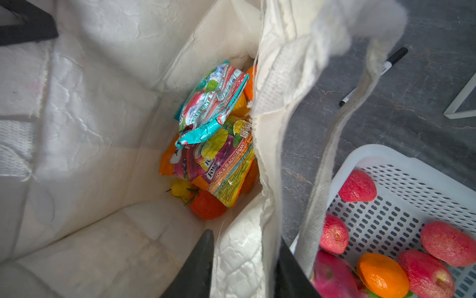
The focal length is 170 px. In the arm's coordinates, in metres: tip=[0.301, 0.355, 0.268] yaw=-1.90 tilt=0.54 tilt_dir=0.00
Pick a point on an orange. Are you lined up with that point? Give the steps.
Orange: at (382, 275)
Going straight down, the gripper lands at: (262, 175)
Gap right in the picture ≈ 0.178 m
Gap up in the picture ≈ -0.125 m
Picture right, in the arm's axes = (cos(yaw), sin(yaw)) = (cos(-1.90), sin(-1.90)) = (-0.323, -0.946)
Picture up, in the arm's axes = (-sin(yaw), cos(yaw)) = (0.946, -0.323)
Move = gap right × picture right + gap up × picture up = 0.178 × (-0.323, -0.946) + (-0.125) × (0.946, -0.323) = (-0.176, -0.128) m
Target = tip + move = (0.301, 0.355) + (-0.176, -0.128) = (0.125, 0.227) m
Distance to move = √((-0.176)² + (-0.128)²) = 0.218 m
Lined up (within 0.02 m)? 0.218 ≥ 0.02, so no
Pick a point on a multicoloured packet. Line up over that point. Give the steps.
Multicoloured packet: at (214, 164)
Going straight down, the gripper lands at: (262, 175)
Gap right in the picture ≈ -0.061 m
Gap up in the picture ≈ 0.030 m
Picture right, in the arm's axes = (cos(yaw), sin(yaw)) = (cos(-1.90), sin(-1.90)) = (-0.323, -0.946)
Picture up, in the arm's axes = (-sin(yaw), cos(yaw)) = (0.946, -0.323)
Move = gap right × picture right + gap up × picture up = -0.061 × (-0.323, -0.946) + 0.030 × (0.946, -0.323) = (0.048, 0.048) m
Target = tip + move = (0.301, 0.355) + (0.048, 0.048) = (0.349, 0.403) m
Distance to move = √(0.048² + 0.048²) = 0.068 m
Lined up to begin with (within 0.02 m)? 0.068 ≥ 0.02, so no
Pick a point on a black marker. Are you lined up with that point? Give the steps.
Black marker: at (397, 56)
Going straight down, the gripper lands at: (262, 175)
Gap right in the picture ≈ 0.241 m
Gap up in the picture ≈ 0.204 m
Picture right, in the arm's axes = (cos(yaw), sin(yaw)) = (cos(-1.90), sin(-1.90)) = (-0.323, -0.946)
Picture up, in the arm's axes = (-sin(yaw), cos(yaw)) = (0.946, -0.323)
Move = gap right × picture right + gap up × picture up = 0.241 × (-0.323, -0.946) + 0.204 × (0.946, -0.323) = (0.115, -0.294) m
Target = tip + move = (0.301, 0.355) + (0.115, -0.294) = (0.416, 0.061) m
Distance to move = √(0.115² + (-0.294)²) = 0.316 m
Lined up (within 0.02 m)? 0.316 ≥ 0.02, so no
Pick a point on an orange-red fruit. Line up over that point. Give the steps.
Orange-red fruit: at (438, 234)
Going straight down, the gripper lands at: (262, 175)
Gap right in the picture ≈ 0.263 m
Gap up in the picture ≈ -0.070 m
Picture right, in the arm's axes = (cos(yaw), sin(yaw)) = (cos(-1.90), sin(-1.90)) = (-0.323, -0.946)
Picture up, in the arm's axes = (-sin(yaw), cos(yaw)) = (0.946, -0.323)
Move = gap right × picture right + gap up × picture up = 0.263 × (-0.323, -0.946) + (-0.070) × (0.946, -0.323) = (-0.151, -0.226) m
Target = tip + move = (0.301, 0.355) + (-0.151, -0.226) = (0.150, 0.129) m
Distance to move = √((-0.151)² + (-0.226)²) = 0.272 m
Lined up to begin with (within 0.02 m)? 0.272 ≥ 0.02, so no
